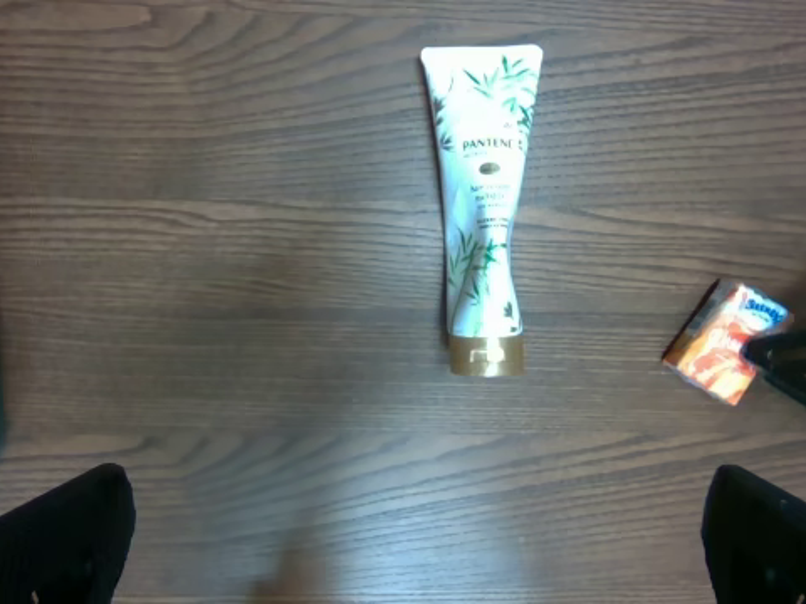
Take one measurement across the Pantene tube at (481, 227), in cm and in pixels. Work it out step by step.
True size: about 20.9 cm
Endpoints: (481, 47), (481, 374)
Size in pixels = 374 - 47 = 327 px
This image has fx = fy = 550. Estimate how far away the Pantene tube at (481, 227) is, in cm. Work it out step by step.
Depth = focal length * true size / size in pixels = 550 * 20.9 / 327 = 35.2 cm
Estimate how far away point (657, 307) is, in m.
0.392
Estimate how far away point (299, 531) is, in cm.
39.4
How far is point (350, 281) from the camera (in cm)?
37.6
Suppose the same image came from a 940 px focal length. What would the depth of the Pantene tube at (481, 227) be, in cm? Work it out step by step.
Depth = focal length * true size / size in pixels = 940 * 20.9 / 327 = 60.1 cm
